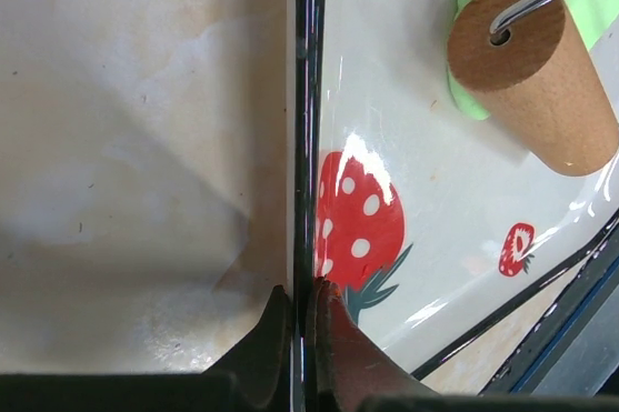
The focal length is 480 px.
To fix the centring error on the round wooden handle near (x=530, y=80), should the camera be rotated left or right?
=> right
If you cut the picture in two and binned the half without the round wooden handle, which half, left or right, did you bin?
=> left
